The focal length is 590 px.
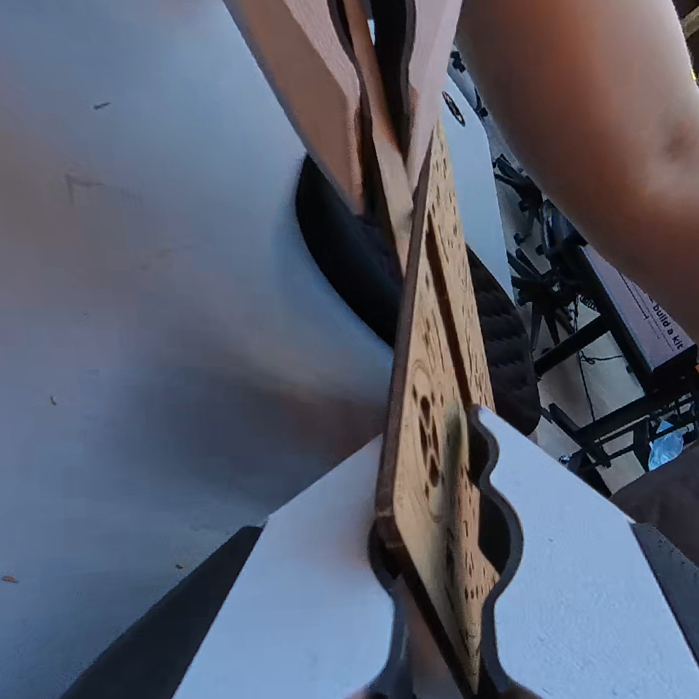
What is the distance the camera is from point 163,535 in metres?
0.149

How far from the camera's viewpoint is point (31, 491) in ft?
0.442

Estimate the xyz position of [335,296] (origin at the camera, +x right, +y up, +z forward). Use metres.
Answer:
(-0.004, 0.019, 0.271)

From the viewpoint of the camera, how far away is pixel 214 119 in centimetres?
27.2

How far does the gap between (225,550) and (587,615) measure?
5.5 cm

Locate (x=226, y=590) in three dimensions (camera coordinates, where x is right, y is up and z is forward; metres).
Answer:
(-0.017, -0.035, 0.083)

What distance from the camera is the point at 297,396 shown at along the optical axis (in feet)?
0.701

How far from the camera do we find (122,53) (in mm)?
249

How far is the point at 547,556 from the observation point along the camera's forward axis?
80 millimetres

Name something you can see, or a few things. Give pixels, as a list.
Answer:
- engraved wooden plate (441, 342)

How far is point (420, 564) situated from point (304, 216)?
0.212 meters

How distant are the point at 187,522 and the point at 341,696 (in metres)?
0.101

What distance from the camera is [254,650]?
7.2 cm

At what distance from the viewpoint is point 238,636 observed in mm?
74
